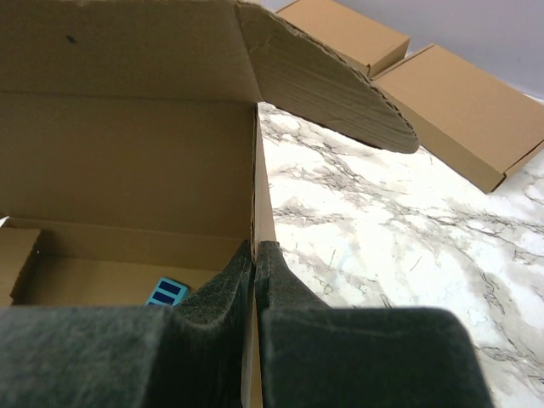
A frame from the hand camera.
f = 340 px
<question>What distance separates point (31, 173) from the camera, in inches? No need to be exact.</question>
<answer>8 inches</answer>
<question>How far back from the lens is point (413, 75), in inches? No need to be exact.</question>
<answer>17 inches</answer>
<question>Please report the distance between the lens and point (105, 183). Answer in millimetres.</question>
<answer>212 millimetres</answer>
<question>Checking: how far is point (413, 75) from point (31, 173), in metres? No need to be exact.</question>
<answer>0.43 metres</answer>
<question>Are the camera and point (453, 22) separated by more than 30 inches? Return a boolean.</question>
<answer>false</answer>
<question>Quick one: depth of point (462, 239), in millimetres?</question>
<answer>348 millimetres</answer>
